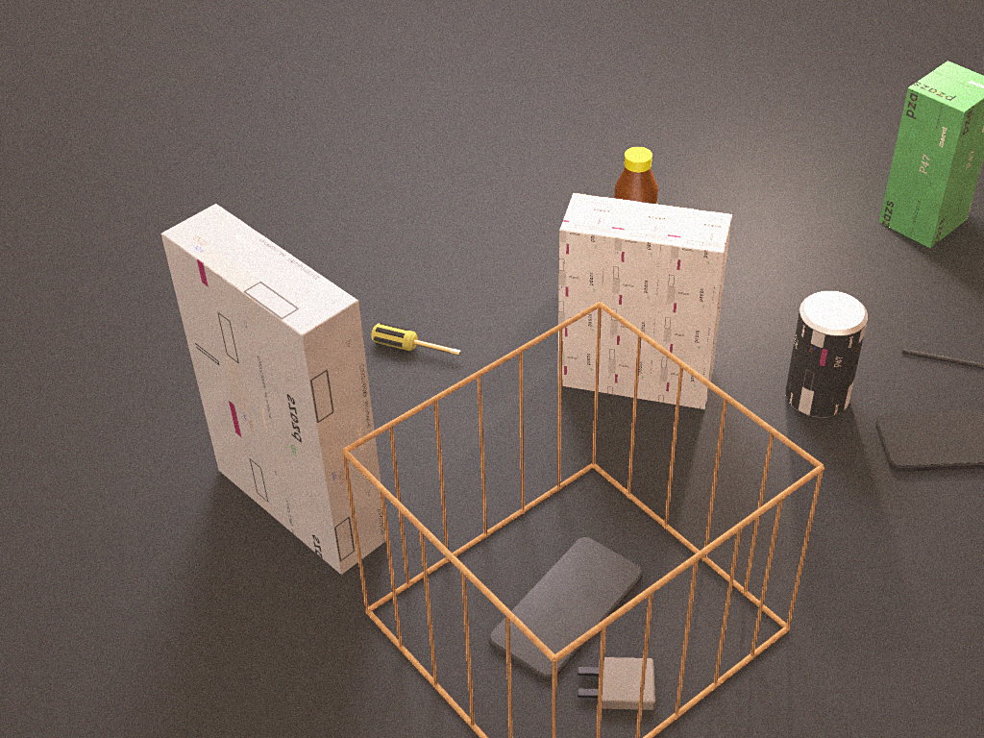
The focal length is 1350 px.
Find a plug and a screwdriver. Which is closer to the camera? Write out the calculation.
Plug: at (622, 683), depth ≈ 115.1 cm
Screwdriver: at (403, 339), depth ≈ 146.6 cm
Comparison: 115.1 < 146.6
Answer: plug
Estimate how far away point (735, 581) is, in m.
1.24
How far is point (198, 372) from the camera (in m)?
1.26
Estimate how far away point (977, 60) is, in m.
1.89
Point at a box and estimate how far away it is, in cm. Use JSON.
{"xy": [646, 287], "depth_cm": 131.3}
